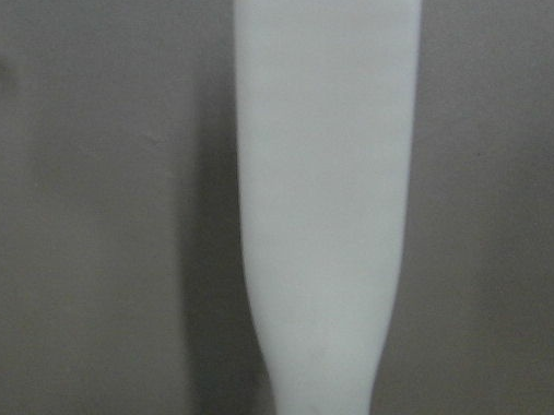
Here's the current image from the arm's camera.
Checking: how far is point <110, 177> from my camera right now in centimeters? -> 26.0
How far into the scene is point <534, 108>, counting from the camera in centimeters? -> 25.0
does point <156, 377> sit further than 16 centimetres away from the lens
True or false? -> true
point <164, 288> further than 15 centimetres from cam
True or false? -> true
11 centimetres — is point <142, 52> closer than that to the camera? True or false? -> false
